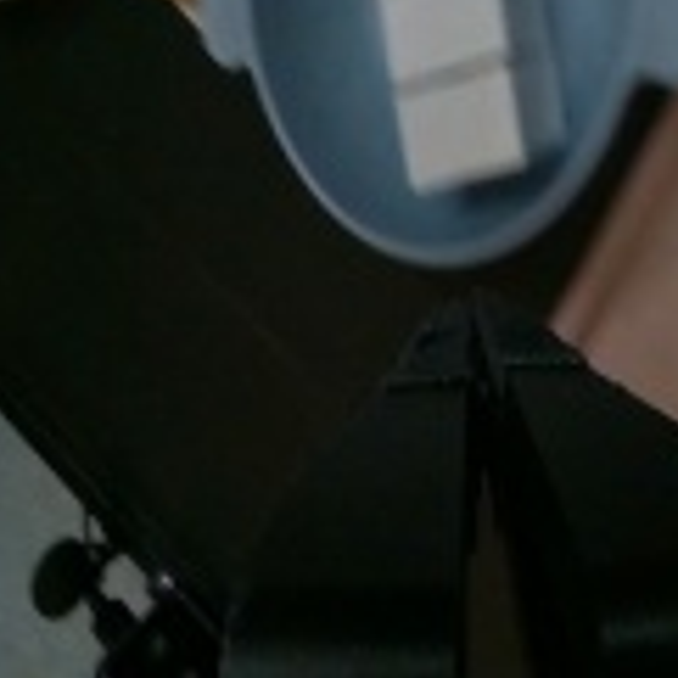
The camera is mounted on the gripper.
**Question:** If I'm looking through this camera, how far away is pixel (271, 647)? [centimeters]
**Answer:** 7.5 centimeters

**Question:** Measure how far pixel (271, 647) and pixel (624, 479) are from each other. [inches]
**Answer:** 1.4 inches

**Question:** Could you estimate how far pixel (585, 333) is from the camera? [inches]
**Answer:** 11.7 inches

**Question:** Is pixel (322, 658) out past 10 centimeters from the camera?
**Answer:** no

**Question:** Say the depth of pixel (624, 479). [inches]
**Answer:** 3.4 inches

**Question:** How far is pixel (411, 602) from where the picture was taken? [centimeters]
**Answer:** 7.5 centimeters

